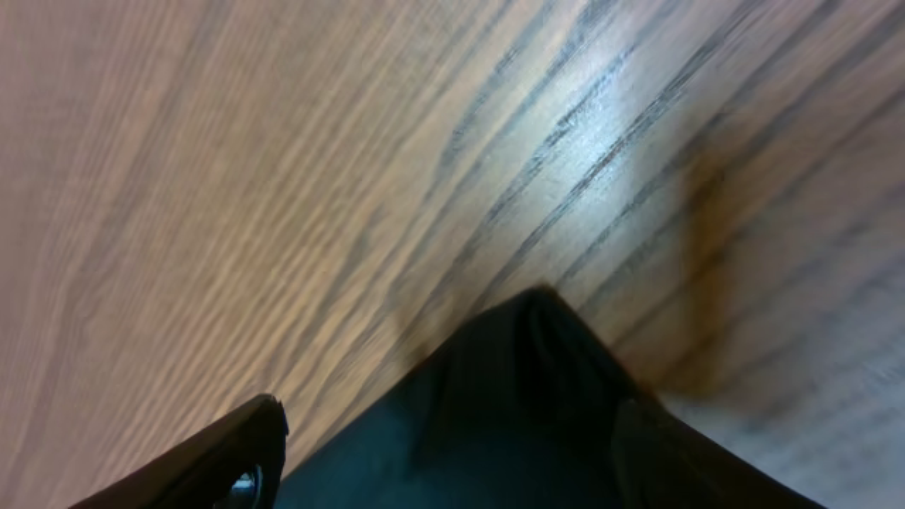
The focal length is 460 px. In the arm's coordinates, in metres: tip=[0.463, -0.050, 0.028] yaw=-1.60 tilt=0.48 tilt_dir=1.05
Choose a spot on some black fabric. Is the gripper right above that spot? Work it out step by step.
Black fabric: at (485, 436)
Spot straight below the gripper: (494, 365)
Error right in the picture ≈ -0.002 m
Error up in the picture ≈ -0.022 m
Picture right, in the arm's axes = (cos(yaw), sin(yaw)) = (cos(-1.60), sin(-1.60)) = (-0.029, -1.000)
Picture up, in the arm's axes = (-sin(yaw), cos(yaw)) = (1.000, -0.029)
Move = error right × picture right + error up × picture up = -0.002 × (-0.029, -1.000) + (-0.022) × (1.000, -0.029) = (-0.022, 0.003) m
Goal = tip + move = (0.463, -0.050) + (-0.022, 0.003) = (0.441, -0.047) m
Length of the move = √((-0.022)² + 0.003²) = 0.022 m
Lined up (within 0.02 m)? 0.022 ≥ 0.02, so no
